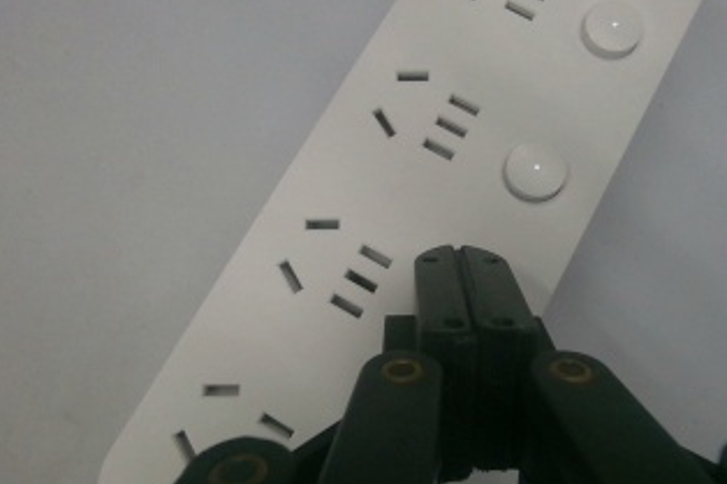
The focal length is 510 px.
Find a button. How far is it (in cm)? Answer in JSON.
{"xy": [535, 172], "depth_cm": 11.5}
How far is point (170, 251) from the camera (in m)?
0.144
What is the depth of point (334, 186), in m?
0.116
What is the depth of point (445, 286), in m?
0.083
